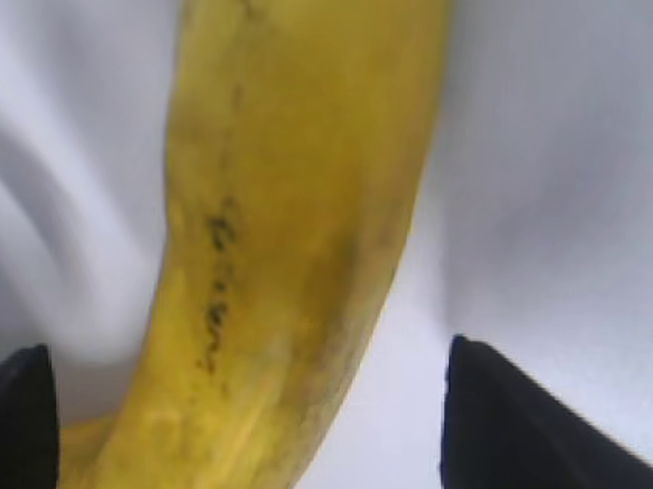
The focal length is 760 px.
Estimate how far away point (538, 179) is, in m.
0.123
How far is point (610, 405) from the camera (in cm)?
13.5
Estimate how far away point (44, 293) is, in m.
0.184
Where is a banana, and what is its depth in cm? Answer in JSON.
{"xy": [290, 206], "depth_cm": 10.4}
